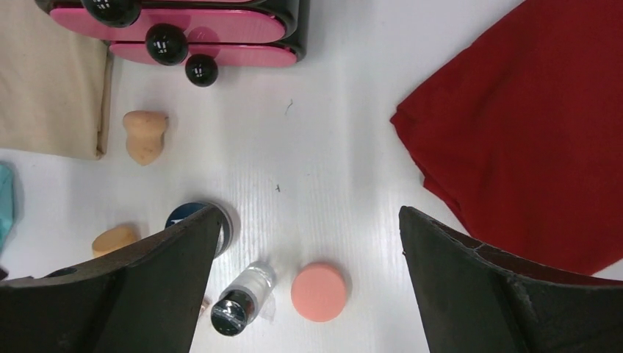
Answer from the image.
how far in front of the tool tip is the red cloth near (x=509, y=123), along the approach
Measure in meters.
It's 0.132 meters.
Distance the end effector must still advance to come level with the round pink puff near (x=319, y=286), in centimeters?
3.1 centimeters forward.
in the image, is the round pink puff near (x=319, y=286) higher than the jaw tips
No.
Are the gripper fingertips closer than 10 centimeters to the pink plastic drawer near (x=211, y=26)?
no
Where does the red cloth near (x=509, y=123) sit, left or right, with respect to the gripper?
Right, judging by the image.
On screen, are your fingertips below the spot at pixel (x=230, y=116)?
Yes.
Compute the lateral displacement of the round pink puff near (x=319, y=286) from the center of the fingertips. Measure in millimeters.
Should be 11 millimeters to the right.
